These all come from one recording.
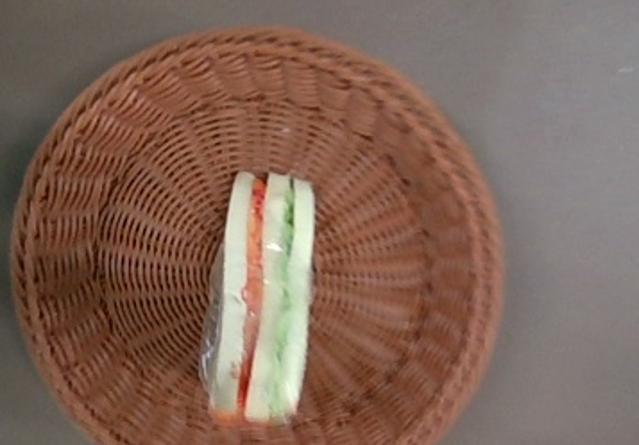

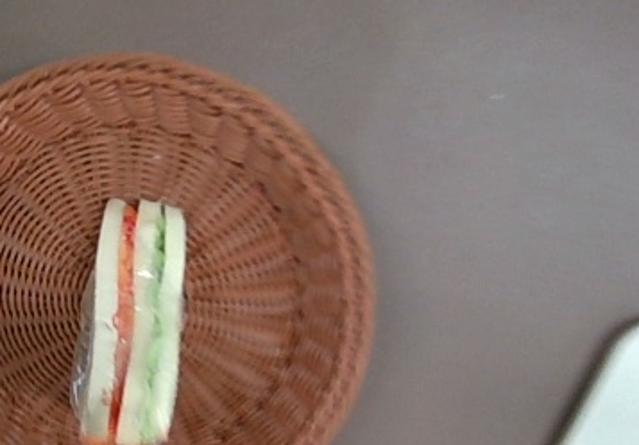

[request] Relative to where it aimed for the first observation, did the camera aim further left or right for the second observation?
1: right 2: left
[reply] 1
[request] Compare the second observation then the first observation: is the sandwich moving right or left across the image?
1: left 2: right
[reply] 2
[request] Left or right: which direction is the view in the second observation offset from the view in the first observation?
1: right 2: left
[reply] 1
